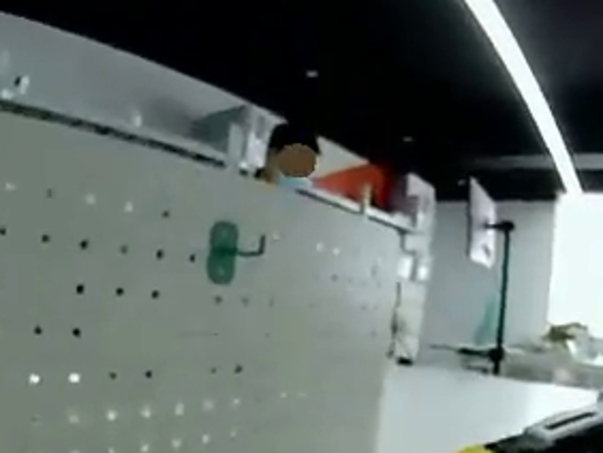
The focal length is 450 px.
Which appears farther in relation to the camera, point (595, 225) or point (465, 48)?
point (595, 225)

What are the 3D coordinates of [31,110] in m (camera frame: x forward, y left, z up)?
(1.937, 1.328, 0.629)

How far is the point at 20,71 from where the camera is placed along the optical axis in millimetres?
2275

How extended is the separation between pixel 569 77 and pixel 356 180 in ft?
7.580

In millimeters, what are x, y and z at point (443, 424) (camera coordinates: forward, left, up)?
(1005, -356, -476)

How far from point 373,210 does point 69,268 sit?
3.908 m

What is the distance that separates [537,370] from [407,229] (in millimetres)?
2171

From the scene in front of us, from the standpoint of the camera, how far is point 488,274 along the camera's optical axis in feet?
15.831

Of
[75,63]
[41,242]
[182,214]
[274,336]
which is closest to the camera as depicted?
[41,242]

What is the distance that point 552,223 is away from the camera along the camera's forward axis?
4974mm

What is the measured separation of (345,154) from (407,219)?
92.7 cm

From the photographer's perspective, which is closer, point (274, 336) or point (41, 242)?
point (41, 242)

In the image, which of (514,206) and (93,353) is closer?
(93,353)

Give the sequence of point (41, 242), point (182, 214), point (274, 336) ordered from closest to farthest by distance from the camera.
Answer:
point (41, 242) < point (182, 214) < point (274, 336)

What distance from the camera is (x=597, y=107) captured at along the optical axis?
3.345 meters

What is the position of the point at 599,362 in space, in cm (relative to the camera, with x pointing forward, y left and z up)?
(261.9, -213.1, -87.5)

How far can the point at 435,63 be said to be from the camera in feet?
10.358

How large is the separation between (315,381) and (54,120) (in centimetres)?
224.8

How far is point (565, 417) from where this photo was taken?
157 millimetres

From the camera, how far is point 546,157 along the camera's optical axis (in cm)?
444.8

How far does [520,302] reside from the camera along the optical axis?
16.315 ft

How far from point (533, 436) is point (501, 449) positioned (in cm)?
1.7

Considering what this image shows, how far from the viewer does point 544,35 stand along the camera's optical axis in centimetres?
265.5
